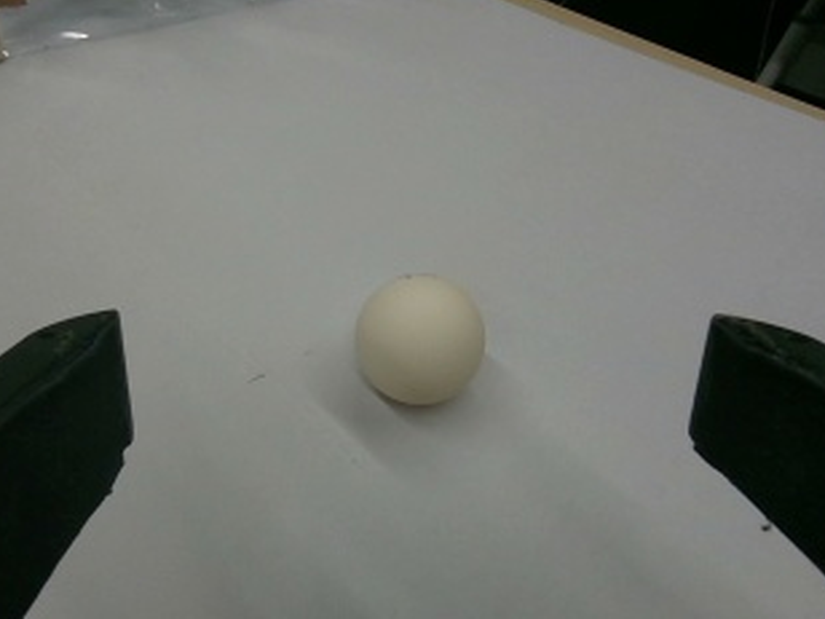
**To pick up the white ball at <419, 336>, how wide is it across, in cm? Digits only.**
3.7

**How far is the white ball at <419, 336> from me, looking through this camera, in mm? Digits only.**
162

